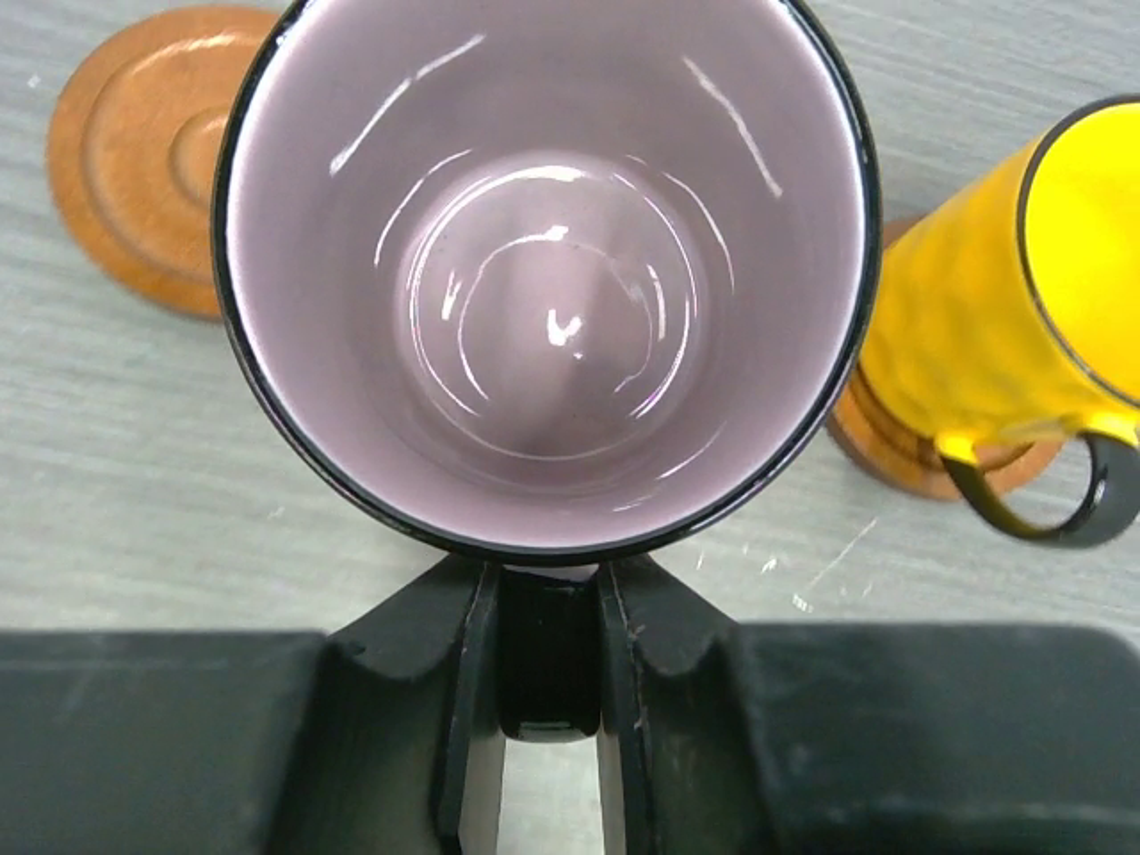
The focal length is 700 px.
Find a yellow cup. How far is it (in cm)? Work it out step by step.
Pixel: (1003, 337)
Endpoints: (1000, 166), (1000, 529)
Size in the image = 529 - 166 = 363 px
Actual size ≈ 10.3 cm
Depth = focal length * actual size / size in the image = 700 * 10.3 / 363 = 19.9 cm
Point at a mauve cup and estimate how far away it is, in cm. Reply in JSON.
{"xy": [547, 248], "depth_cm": 13.2}
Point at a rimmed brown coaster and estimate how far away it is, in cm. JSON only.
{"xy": [139, 116], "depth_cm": 22.7}
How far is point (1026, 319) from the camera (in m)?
0.17
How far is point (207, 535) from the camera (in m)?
0.22
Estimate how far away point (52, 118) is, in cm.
22.2
